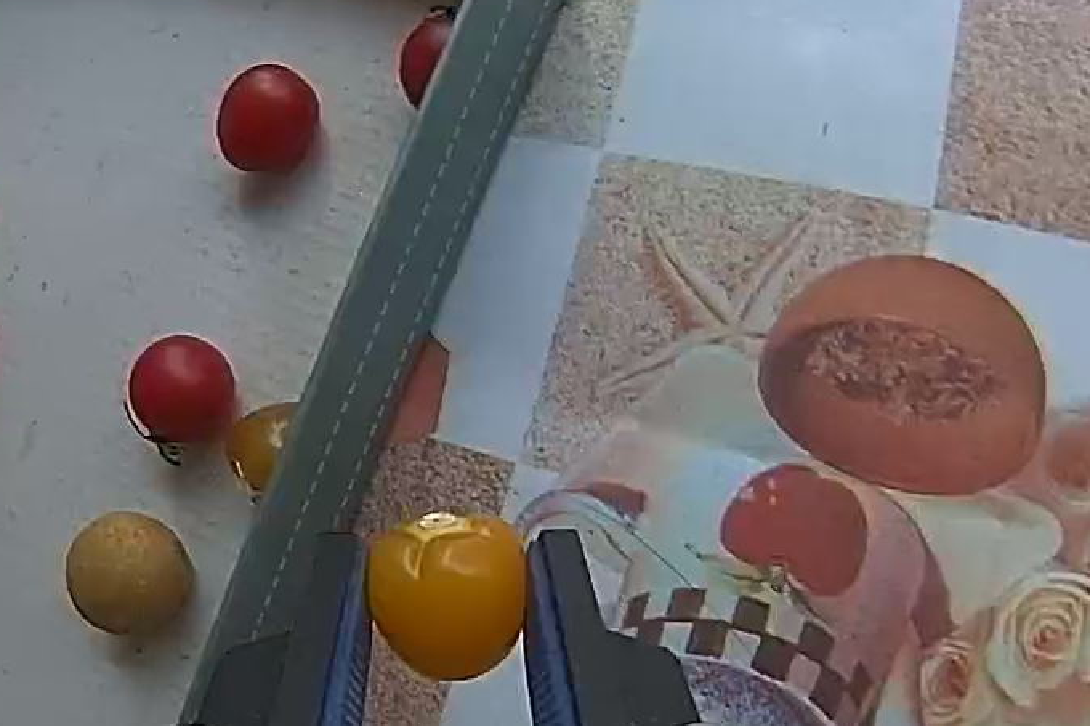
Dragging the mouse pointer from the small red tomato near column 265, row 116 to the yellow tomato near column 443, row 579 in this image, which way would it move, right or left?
Right.

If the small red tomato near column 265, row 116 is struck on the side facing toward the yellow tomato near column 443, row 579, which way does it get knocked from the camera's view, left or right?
Left.

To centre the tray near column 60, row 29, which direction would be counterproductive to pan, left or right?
Right.

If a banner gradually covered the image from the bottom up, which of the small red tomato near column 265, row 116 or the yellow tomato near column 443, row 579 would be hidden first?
The yellow tomato.

